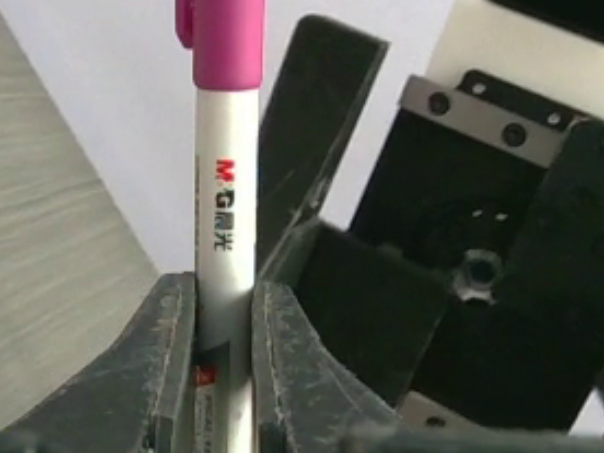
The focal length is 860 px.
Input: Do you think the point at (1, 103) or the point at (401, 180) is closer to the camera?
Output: the point at (401, 180)
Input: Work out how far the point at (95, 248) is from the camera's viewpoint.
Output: about 0.607m
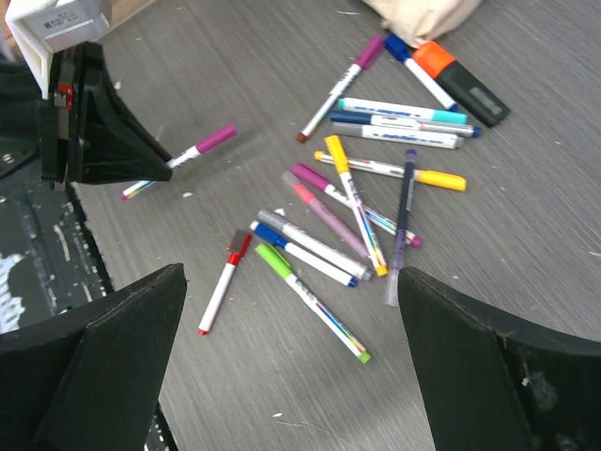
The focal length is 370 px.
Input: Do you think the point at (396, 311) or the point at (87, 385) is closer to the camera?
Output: the point at (87, 385)
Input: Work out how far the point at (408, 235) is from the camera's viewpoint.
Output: about 0.322m
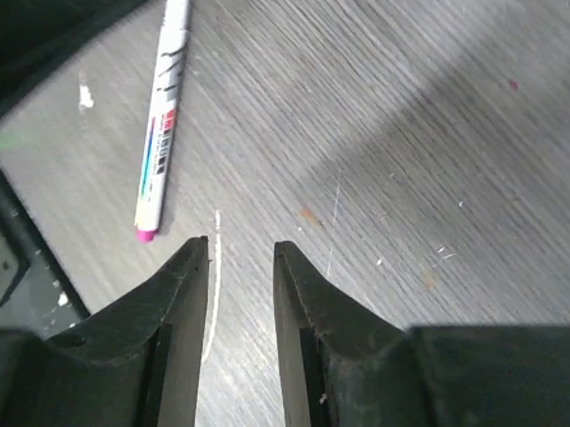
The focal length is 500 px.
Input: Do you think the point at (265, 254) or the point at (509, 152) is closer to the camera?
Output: the point at (509, 152)
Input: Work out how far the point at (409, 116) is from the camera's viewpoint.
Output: about 0.162m
